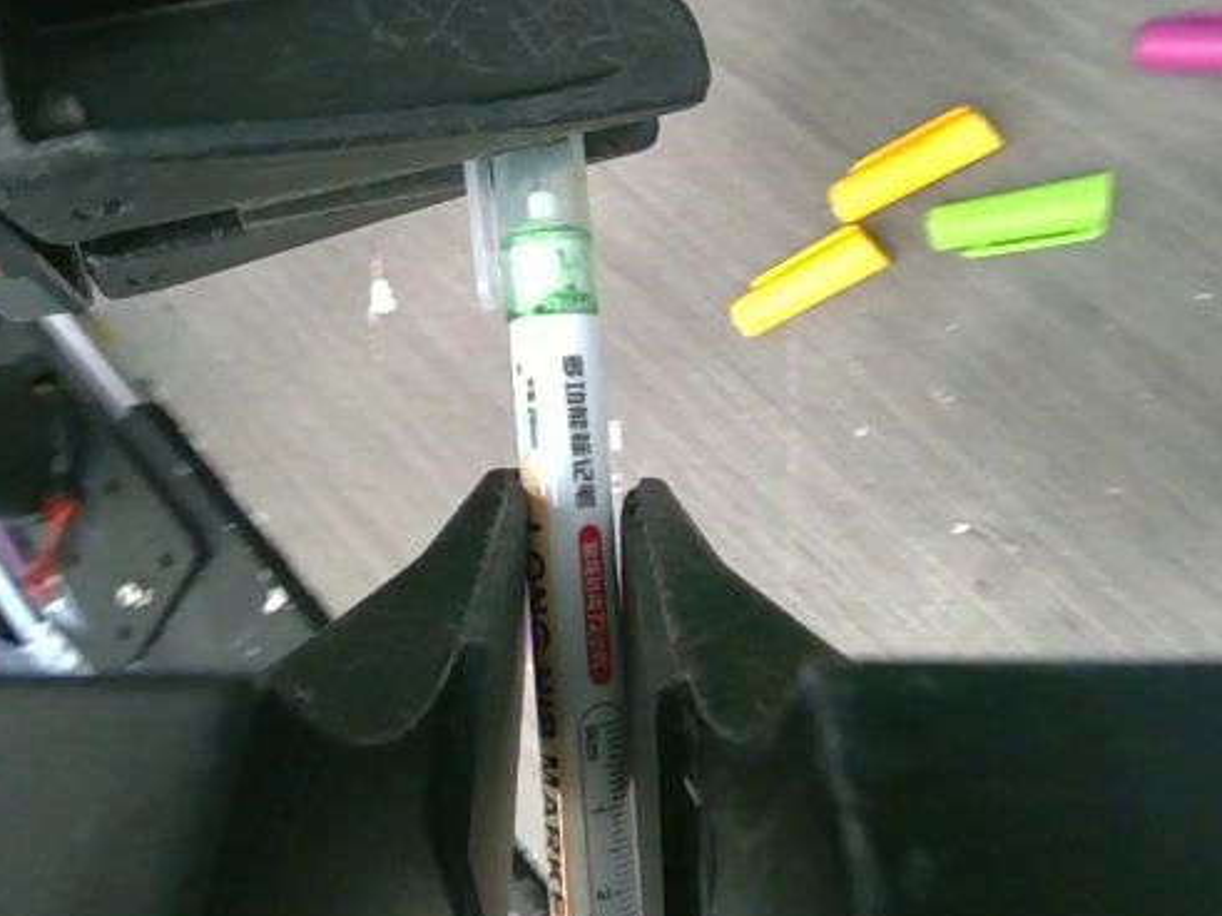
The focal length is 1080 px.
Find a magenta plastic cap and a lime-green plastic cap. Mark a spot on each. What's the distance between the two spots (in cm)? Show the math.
Magenta plastic cap: pixel (1210, 43), depth: about 22.9 cm
Lime-green plastic cap: pixel (1044, 217), depth: about 24.8 cm
Difference across the image: about 4.5 cm
Depth difference = 24.8 - 22.9 = 1.9 cm
Distance = sqrt(difference across the image^2 + depth difference^2) = sqrt(4.5^2 + 1.9^2) = 4.9 cm
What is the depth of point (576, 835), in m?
0.123
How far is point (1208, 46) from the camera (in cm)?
22.9
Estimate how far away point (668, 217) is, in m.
0.306
